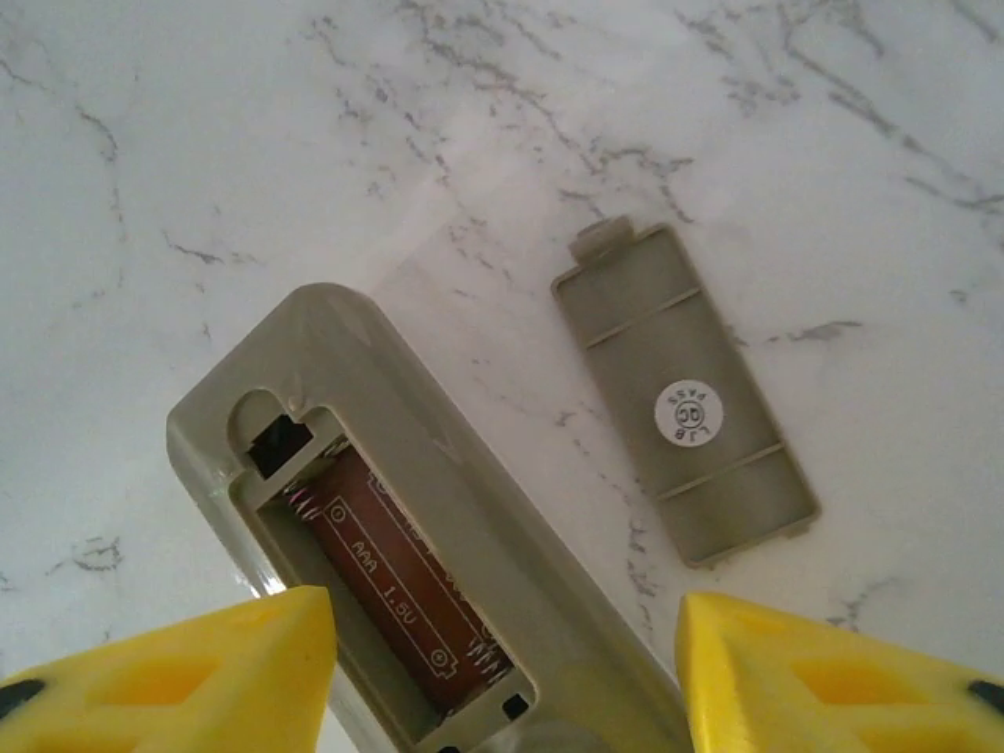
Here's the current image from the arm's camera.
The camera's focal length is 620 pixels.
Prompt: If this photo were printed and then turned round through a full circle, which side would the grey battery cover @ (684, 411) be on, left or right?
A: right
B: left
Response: A

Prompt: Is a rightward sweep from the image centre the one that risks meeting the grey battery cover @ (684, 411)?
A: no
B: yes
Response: B

